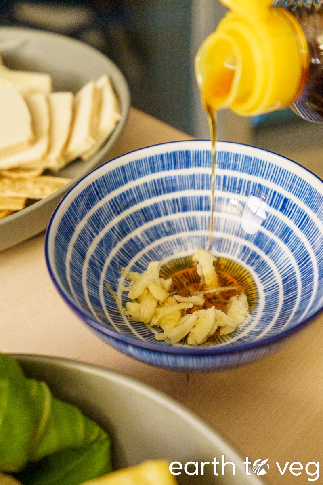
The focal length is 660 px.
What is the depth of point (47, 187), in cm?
32.8
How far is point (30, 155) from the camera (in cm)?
34.3
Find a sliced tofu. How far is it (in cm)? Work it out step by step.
Position in the image: (104, 114)
Endpoints: (86, 159), (108, 78)
Apparent size = √((108 - 86)² + (159 - 78)²) = 84 px
Real size ≈ 4.7 cm
Depth = focal length × real size / apparent size = 660 × 4.7 / 84 = 36.9 cm
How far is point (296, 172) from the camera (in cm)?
28.4
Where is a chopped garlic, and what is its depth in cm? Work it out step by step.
Position in the image: (177, 305)
Endpoints: (121, 289), (249, 317)
Apparent size = √((249 - 121)² + (317 - 289)²) = 131 px
Real size ≈ 5.4 cm
Depth = focal length × real size / apparent size = 660 × 5.4 / 131 = 27.2 cm
